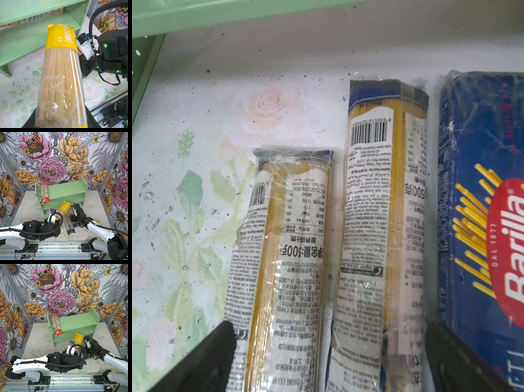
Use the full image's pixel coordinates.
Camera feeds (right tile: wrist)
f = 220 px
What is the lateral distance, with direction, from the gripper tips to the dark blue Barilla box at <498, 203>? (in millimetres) right: 110 mm
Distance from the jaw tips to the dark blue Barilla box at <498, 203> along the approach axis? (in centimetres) 6.5 cm
